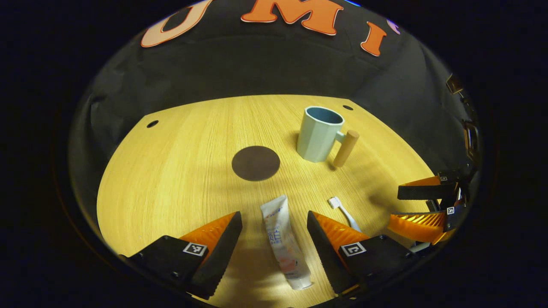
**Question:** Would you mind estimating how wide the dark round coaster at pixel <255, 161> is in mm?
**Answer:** 105 millimeters

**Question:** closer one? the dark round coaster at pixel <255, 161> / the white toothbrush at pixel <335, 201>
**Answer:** The white toothbrush

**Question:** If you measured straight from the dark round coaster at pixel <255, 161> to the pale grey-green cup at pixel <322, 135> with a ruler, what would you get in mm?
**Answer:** 154 millimeters

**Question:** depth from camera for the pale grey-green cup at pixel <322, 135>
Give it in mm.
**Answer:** 244 millimeters

